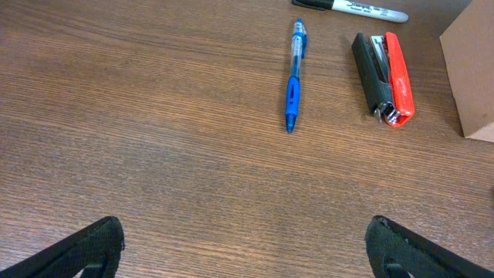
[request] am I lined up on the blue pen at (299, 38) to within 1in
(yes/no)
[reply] no
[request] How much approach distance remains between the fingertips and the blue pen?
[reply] around 8.1in
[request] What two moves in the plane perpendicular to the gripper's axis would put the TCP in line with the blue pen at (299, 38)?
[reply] right 2.1in; up 2.1in
